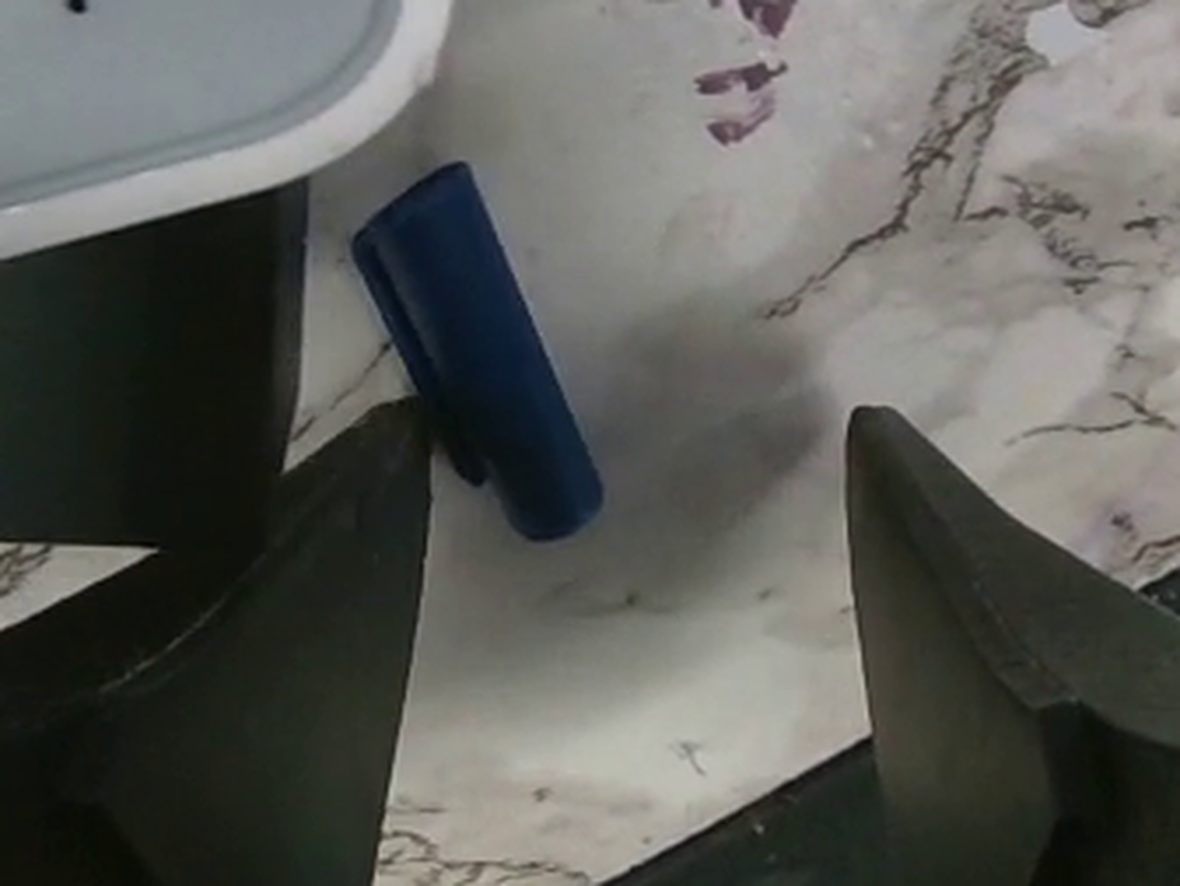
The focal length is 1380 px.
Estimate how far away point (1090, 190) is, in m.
0.156
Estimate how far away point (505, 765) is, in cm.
17.0
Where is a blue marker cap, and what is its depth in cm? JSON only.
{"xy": [432, 260], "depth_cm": 14.0}
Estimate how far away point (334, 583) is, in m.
0.107
